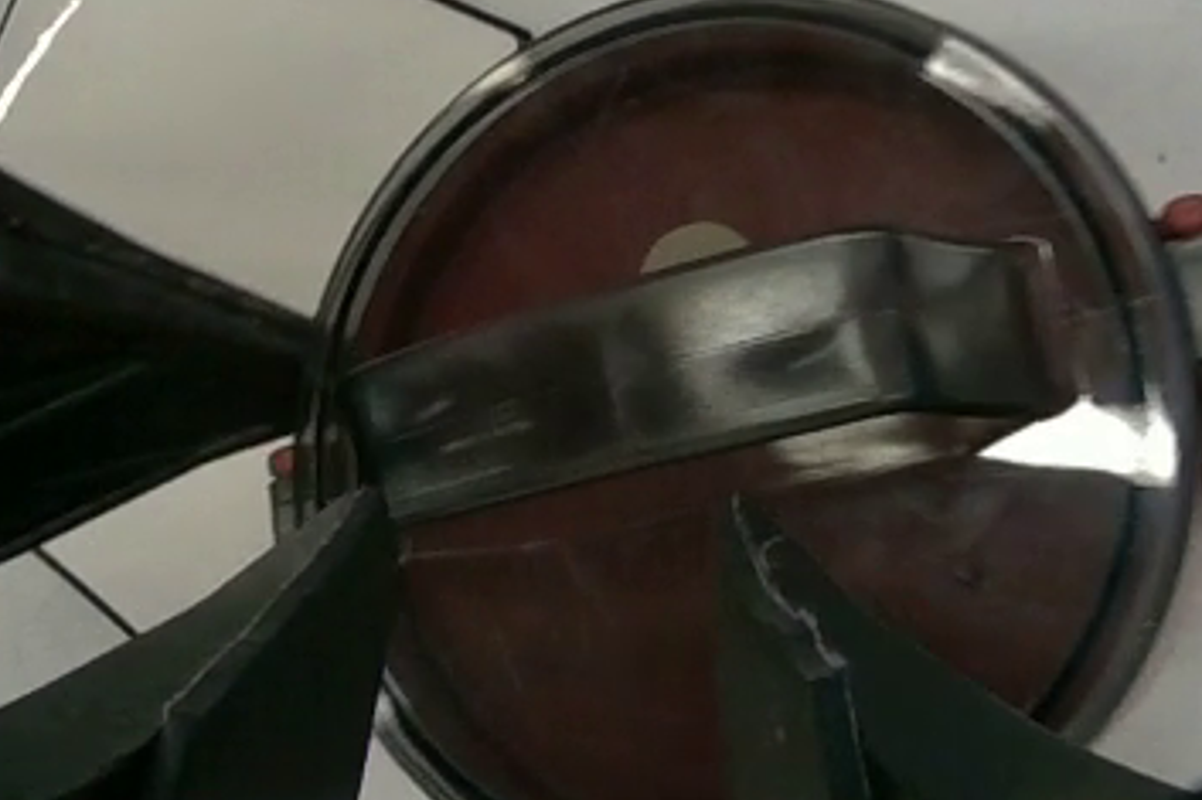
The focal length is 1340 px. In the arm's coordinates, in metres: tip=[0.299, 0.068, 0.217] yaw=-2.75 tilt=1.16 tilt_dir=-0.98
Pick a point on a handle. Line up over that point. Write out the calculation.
Handle: pixel (706, 372)
Spot straight below the gripper: (907, 616)
Error right in the picture ≈ 0.010 m, after correcting for the viewing angle (in raw pixels, the point is left of the landing spot)
Error up in the picture ≈ 0.023 m
Picture right, in the arm's axes = (cos(yaw), sin(yaw)) = (cos(-2.75), sin(-2.75)) = (-0.924, -0.382)
Picture up, in the arm's axes = (-sin(yaw), cos(yaw)) = (0.382, -0.924)
Move = error right × picture right + error up × picture up = 0.010 × (-0.924, -0.382) + 0.023 × (0.382, -0.924) = (0.000, -0.025) m
Goal = tip + move = (0.299, 0.068) + (0.000, -0.025) = (0.299, 0.043) m
Length of the move = √(0.000² + (-0.025)²) = 0.025 m
Already lined up (within 0.02 m)? 0.025 ≥ 0.02, so no
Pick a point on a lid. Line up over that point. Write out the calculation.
Lid: pixel (944, 594)
Spot straight below the gripper: (907, 616)
Error right in the picture ≈ 0.031 m
Error up in the picture ≈ -0.003 m
Picture right, in the arm's axes = (cos(yaw), sin(yaw)) = (cos(-2.75), sin(-2.75)) = (-0.924, -0.382)
Picture up, in the arm's axes = (-sin(yaw), cos(yaw)) = (0.382, -0.924)
Move = error right × picture right + error up × picture up = 0.031 × (-0.924, -0.382) + (-0.003) × (0.382, -0.924) = (-0.030, -0.009) m
Goal = tip + move = (0.299, 0.068) + (-0.030, -0.009) = (0.269, 0.059) m
Length of the move = √((-0.030)² + (-0.009)²) = 0.031 m
Already lined up (within 0.02 m)? 0.031 ≥ 0.02, so no
